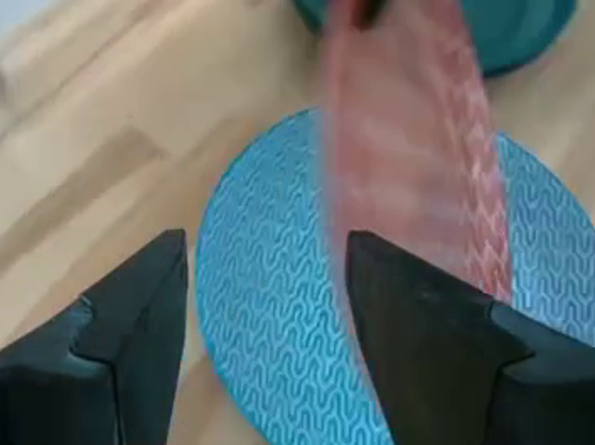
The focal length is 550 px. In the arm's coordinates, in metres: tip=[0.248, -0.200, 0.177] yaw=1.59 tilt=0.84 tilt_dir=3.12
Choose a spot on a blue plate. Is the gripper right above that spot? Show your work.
Blue plate: at (278, 348)
Where the gripper would land: (223, 368)
Error right in the image ≈ 0.028 m
Error up in the image ≈ 0.009 m
Image right, in the arm's axes = (cos(yaw), sin(yaw)) = (cos(1.59), sin(1.59)) = (-0.019, 1.000)
Image up, in the arm's axes = (-sin(yaw), cos(yaw)) = (-1.000, -0.019)
Move = error right × image right + error up × image up = 0.028 × (-0.019, 1.000) + 0.009 × (-1.000, -0.019) = (-0.010, 0.028) m
Goal = tip + move = (0.248, -0.200) + (-0.010, 0.028) = (0.238, -0.172) m
Distance to move = √((-0.010)² + 0.028²) = 0.030 m
Lined up (within 0.02 m)? 0.030 ≥ 0.02, so no
